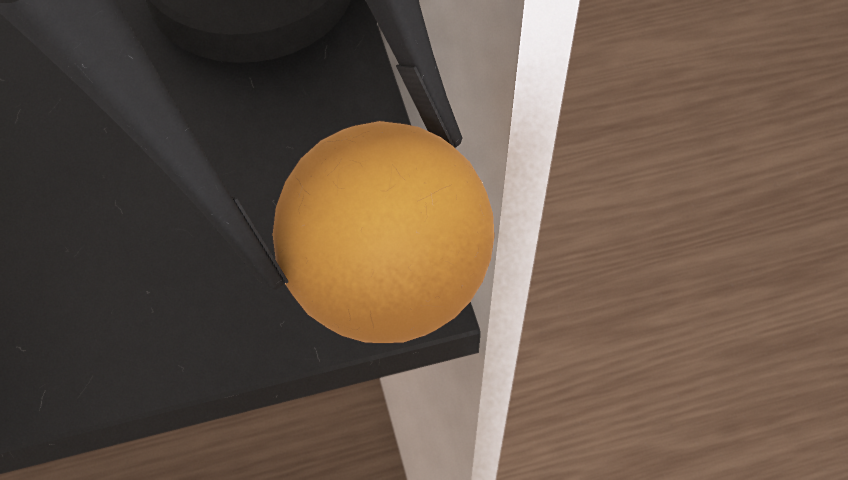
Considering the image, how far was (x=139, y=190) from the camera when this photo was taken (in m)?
0.626

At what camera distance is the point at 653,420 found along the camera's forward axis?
1.533 m

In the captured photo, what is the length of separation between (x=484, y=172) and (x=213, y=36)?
0.268m

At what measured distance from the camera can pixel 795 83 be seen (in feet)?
6.133

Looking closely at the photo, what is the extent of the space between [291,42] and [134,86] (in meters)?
0.389

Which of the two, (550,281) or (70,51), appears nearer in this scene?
(70,51)

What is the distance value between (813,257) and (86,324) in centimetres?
137.8

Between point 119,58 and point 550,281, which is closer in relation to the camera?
point 119,58

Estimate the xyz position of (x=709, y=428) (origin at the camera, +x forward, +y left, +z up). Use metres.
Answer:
(1.526, -0.426, -0.282)

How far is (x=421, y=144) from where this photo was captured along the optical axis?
0.336m

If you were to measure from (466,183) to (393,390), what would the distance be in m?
1.033

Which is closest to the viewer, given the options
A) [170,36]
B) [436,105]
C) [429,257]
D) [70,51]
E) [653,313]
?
[70,51]

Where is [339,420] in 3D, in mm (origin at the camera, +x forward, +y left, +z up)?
(1535, 127, -271)

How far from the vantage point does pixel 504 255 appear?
19.13 inches

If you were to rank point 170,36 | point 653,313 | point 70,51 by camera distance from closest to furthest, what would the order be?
point 70,51 → point 170,36 → point 653,313

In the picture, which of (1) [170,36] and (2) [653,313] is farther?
(2) [653,313]

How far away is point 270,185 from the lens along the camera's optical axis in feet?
2.059

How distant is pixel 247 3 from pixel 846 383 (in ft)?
4.061

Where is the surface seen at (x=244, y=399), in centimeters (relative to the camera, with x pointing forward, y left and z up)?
(56.6, 10.0, -8.8)

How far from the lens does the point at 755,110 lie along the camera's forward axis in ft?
6.027

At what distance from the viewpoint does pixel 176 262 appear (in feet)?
1.967

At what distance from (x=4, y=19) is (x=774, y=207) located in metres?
1.358

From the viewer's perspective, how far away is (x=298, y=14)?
2.154 feet
